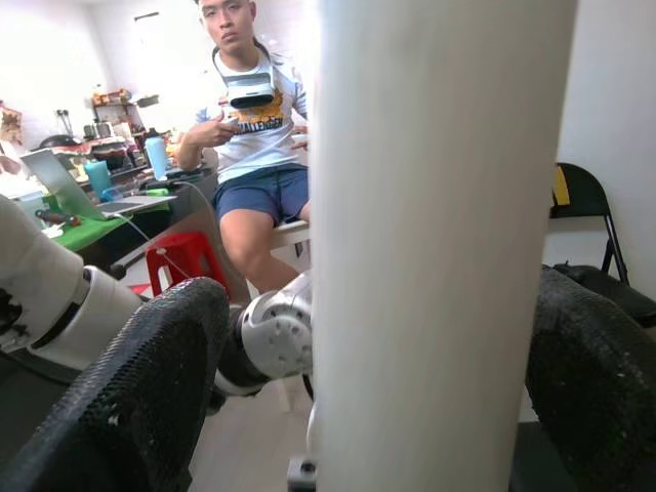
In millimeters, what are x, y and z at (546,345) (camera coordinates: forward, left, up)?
(77, -40, -18)

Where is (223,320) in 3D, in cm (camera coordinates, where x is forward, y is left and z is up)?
(9.6, 2.4, -1.7)

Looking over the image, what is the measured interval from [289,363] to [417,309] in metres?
0.249

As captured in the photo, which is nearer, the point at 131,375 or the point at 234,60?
the point at 131,375

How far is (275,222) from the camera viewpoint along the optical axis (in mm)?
1110

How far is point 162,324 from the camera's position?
0.239 feet

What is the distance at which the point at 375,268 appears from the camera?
61mm

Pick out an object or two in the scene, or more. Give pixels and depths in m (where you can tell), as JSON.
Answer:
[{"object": "person", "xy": [257, 154], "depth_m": 1.175}, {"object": "black chair", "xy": [589, 210]}, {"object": "red stool", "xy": [190, 269]}, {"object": "leg", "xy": [441, 247], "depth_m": 0.058}]

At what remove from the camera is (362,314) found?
0.063 metres

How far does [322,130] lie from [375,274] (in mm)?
23

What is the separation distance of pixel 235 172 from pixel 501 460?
1.192 m

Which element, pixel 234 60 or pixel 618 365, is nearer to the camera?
pixel 618 365

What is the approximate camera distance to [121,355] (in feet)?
0.212

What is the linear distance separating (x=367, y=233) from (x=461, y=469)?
40mm

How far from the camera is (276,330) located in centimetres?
28.8

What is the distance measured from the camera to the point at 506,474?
6.7cm

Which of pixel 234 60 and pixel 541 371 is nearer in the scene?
pixel 541 371

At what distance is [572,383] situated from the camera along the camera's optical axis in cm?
7.2
